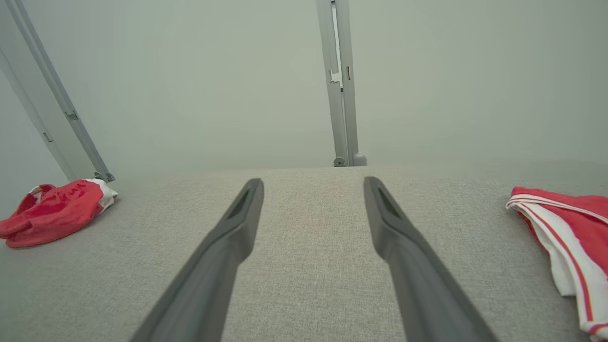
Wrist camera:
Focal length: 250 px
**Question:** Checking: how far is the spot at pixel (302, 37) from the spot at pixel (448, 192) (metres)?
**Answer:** Approximately 0.549m.

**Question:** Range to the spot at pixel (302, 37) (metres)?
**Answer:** Approximately 0.670m.

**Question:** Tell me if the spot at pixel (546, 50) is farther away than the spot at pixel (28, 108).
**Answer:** No.

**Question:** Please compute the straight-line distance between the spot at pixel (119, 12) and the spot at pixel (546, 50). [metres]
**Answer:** Approximately 1.171m.

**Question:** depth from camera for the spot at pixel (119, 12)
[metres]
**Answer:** Approximately 0.740m.

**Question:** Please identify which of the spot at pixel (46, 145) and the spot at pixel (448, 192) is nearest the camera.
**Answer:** The spot at pixel (448, 192).

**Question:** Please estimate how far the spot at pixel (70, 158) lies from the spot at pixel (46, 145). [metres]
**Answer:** Approximately 0.096m.

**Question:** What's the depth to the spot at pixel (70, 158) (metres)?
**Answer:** Approximately 0.944m.

